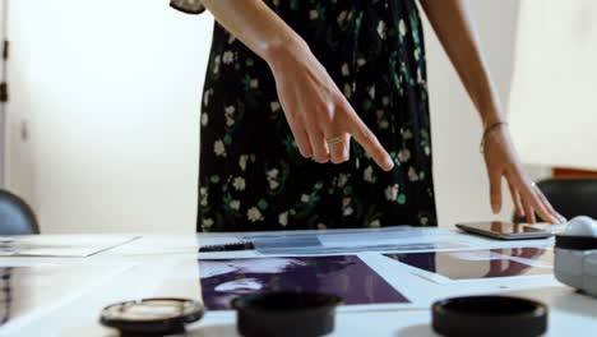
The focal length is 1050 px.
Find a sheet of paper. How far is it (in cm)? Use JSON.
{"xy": [357, 241], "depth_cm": 151.5}
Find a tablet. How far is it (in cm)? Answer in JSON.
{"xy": [505, 230], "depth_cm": 158.4}
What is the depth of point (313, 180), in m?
1.765
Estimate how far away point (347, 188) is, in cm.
178.1
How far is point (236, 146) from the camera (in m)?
1.795
